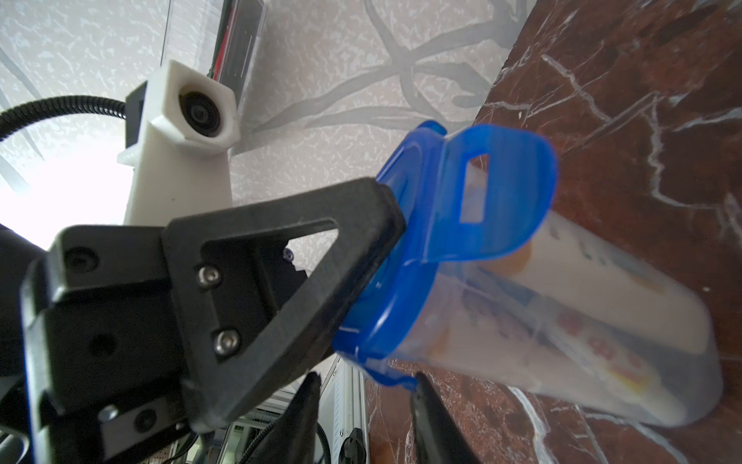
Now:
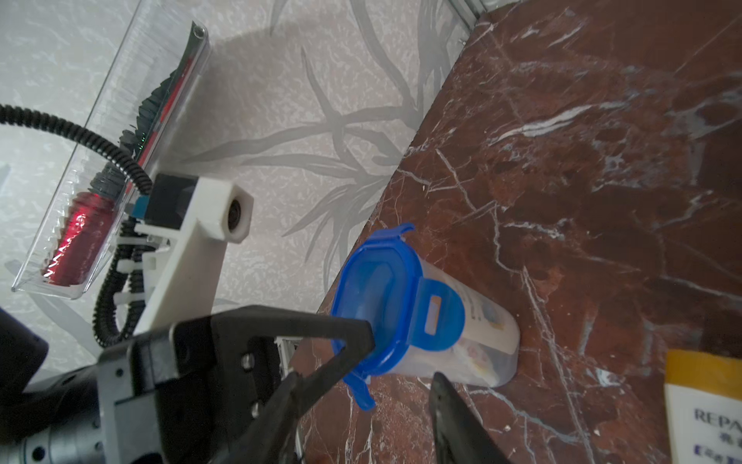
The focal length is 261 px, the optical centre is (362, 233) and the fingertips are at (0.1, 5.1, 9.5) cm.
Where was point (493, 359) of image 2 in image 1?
[658, 366]
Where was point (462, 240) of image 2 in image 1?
[582, 173]
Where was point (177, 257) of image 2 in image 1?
[138, 170]
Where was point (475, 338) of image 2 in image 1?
[592, 306]
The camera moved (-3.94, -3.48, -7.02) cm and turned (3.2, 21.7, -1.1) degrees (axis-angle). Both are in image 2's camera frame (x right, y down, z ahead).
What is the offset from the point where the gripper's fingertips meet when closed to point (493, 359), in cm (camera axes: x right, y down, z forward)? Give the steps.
Same point in image 1: (658, 366)
Lens distortion: small
Without the rotation = (658, 366) rotated by (-3.2, -21.7, 1.1) degrees = (497, 351)
Shift in y = 351 - 359 = -8 px, too small to triangulate
Estimated depth ≈ 20.0 cm
Right of the camera ≈ 10.1 cm
Down from the camera ≈ 9.0 cm
Offset = (right, down, depth) - fingertips = (10.1, 9.0, 20.0) - (0.1, 5.1, 9.5) = (10.0, 3.9, 10.5) cm
If I closed now, would that point be between the fingertips? no
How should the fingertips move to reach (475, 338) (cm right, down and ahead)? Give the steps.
Same point in image 1: (592, 306)
Lens distortion: small, but non-square pixels can throw off triangulation
Estimated depth ≈ 18.6 cm
Right of the camera ≈ 8.1 cm
Down from the camera ≈ 7.0 cm
Offset = (right, down, depth) - fingertips = (8.1, 7.0, 18.6) - (0.1, 5.1, 9.5) = (8.0, 1.9, 9.1) cm
If I closed now, would that point be between the fingertips? no
